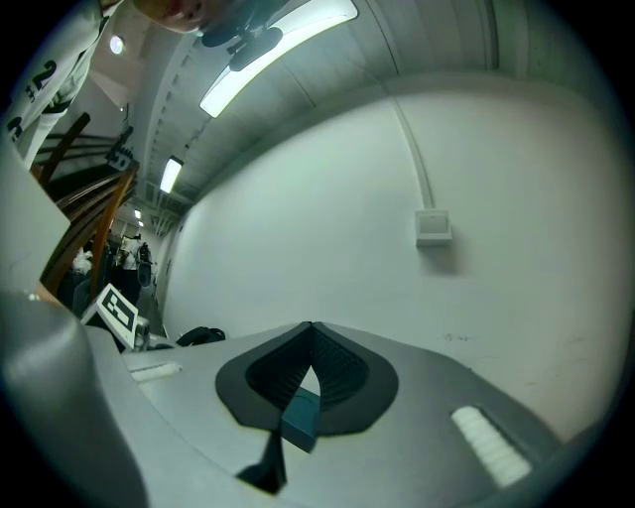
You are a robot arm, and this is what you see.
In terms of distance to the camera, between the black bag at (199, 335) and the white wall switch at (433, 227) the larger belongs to the black bag.
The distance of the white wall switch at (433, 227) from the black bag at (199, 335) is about 95.6 centimeters.
